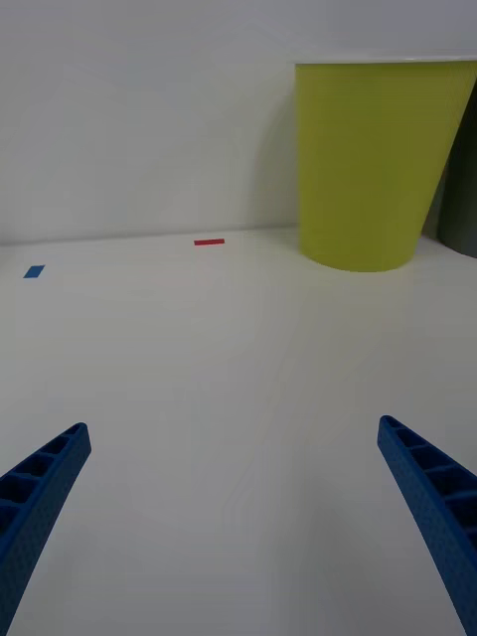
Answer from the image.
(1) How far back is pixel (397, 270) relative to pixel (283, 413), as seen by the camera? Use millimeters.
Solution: 202
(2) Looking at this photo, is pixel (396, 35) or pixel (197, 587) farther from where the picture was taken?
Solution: pixel (396, 35)
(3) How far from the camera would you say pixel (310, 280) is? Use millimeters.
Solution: 486
